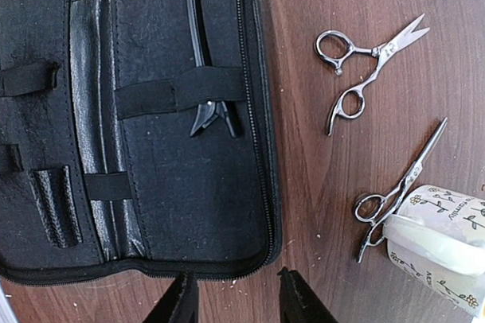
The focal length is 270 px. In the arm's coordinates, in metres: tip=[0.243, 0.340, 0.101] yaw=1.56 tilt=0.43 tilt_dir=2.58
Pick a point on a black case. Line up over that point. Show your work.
Black case: at (97, 184)
Going straight down, the gripper lands at: (213, 225)
Error right in the picture ~ -0.071 m
Error up in the picture ~ 0.024 m
Picture right, in the arm's axes = (cos(yaw), sin(yaw)) = (cos(1.56), sin(1.56)) = (0.011, 1.000)
Picture up, in the arm's axes = (-sin(yaw), cos(yaw)) = (-1.000, 0.011)
Move = error right * picture right + error up * picture up = -0.071 * (0.011, 1.000) + 0.024 * (-1.000, 0.011) = (-0.025, -0.071) m
Target = tip + move = (0.243, 0.340) + (-0.025, -0.071) = (0.218, 0.269) m
Length of the move = sqrt((-0.025)**2 + (-0.071)**2) = 0.075 m
Already lined up (within 0.02 m)? 0.075 >= 0.02, so no
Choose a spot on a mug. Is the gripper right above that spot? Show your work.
Mug: at (435, 235)
Going straight down, the gripper lands at: (213, 225)
Error right in the picture ~ 0.163 m
Error up in the picture ~ -0.027 m
Picture right, in the arm's axes = (cos(yaw), sin(yaw)) = (cos(1.56), sin(1.56)) = (0.011, 1.000)
Picture up, in the arm's axes = (-sin(yaw), cos(yaw)) = (-1.000, 0.011)
Move = error right * picture right + error up * picture up = 0.163 * (0.011, 1.000) + (-0.027) * (-1.000, 0.011) = (0.029, 0.163) m
Target = tip + move = (0.243, 0.340) + (0.029, 0.163) = (0.272, 0.503) m
Length of the move = sqrt(0.029**2 + 0.163**2) = 0.166 m
Lined up (within 0.02 m)? 0.166 >= 0.02, so no
